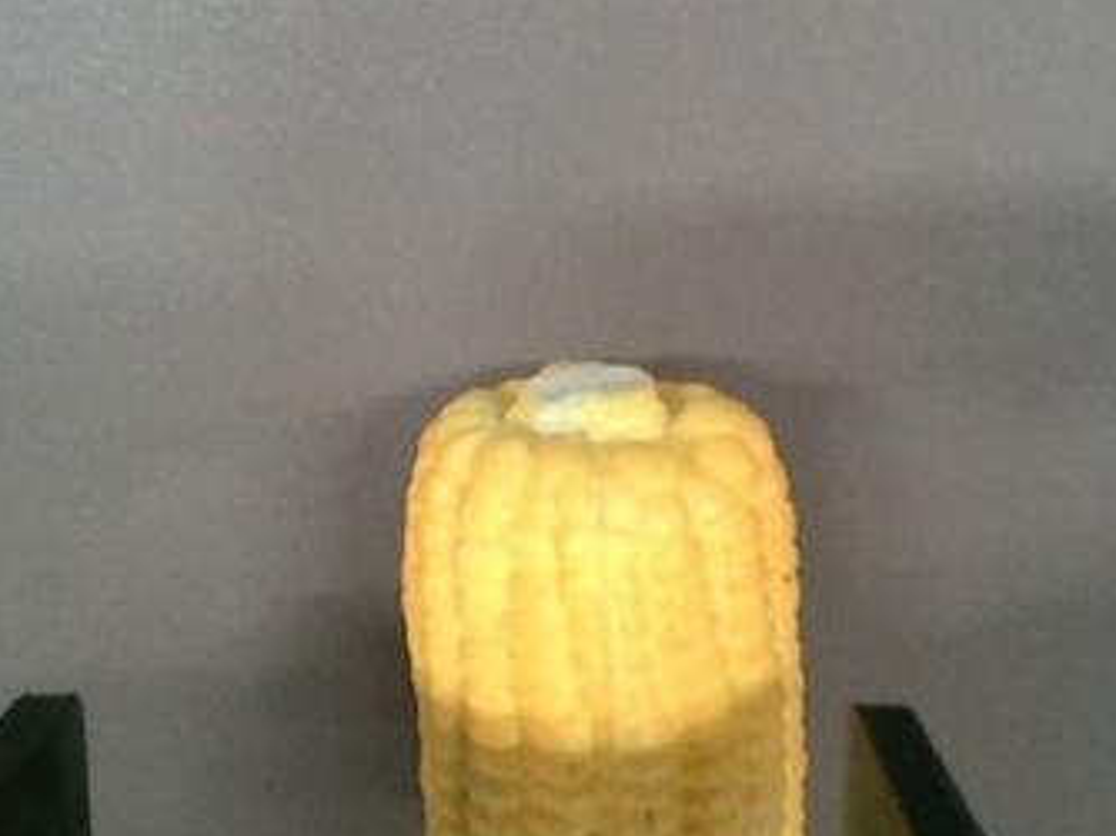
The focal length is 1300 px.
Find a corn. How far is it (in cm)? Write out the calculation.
Location: (603, 556)
Edge pixels: (420, 722), (801, 707)
Size in pixels = sqrt((801 - 420)^2 + (722 - 707)^2) = 381 px
Physical size ≈ 4.7 cm
Distance = focal length * physical size / size in pixels = 1300 * 4.7 / 381 = 16.0 cm
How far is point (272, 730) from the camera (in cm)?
20.0
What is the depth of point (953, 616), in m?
0.194
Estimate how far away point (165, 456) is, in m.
0.196
